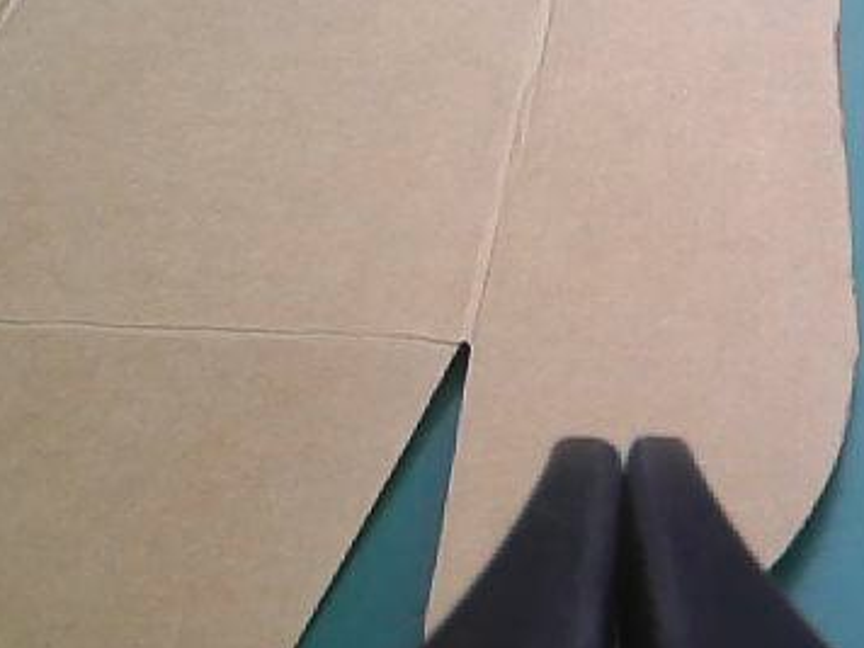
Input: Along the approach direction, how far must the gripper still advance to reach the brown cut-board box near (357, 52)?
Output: About 272 mm
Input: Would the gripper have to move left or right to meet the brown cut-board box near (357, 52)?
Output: Left
